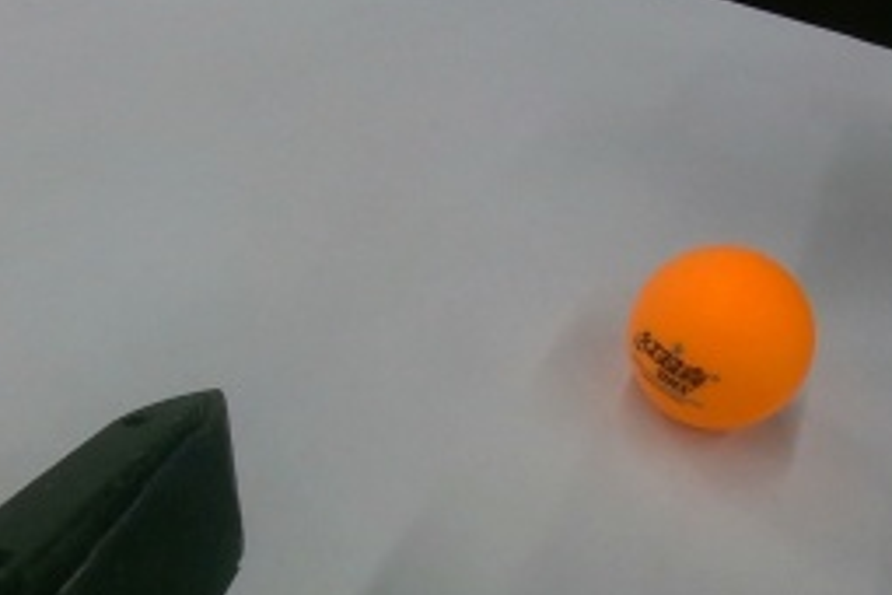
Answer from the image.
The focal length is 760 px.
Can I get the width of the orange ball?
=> 0.038 meters.
